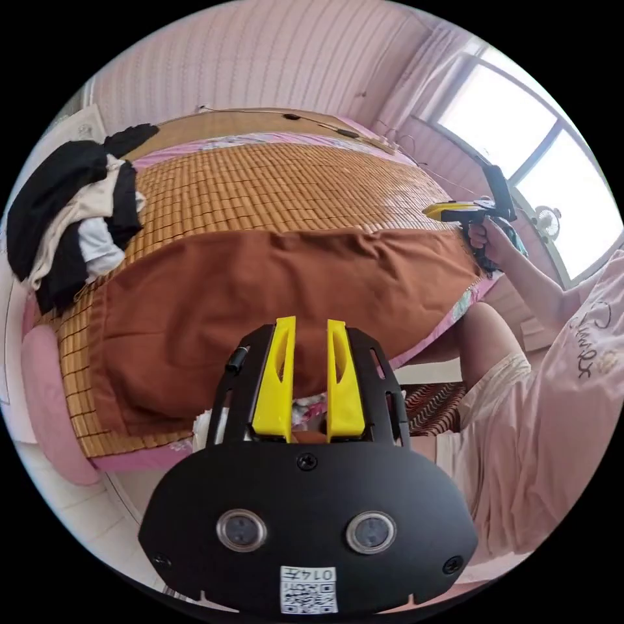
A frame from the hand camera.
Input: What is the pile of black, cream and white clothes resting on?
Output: The pile of clothes is resting on the bed with the woven mat.
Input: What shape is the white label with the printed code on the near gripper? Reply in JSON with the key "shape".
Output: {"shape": "rectangular"}
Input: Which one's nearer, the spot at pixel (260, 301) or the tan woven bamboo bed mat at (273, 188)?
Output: spot at pixel (260, 301)
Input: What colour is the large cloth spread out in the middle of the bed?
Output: The large cloth is reddish brown.
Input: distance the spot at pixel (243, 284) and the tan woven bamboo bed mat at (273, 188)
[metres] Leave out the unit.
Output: 0.334
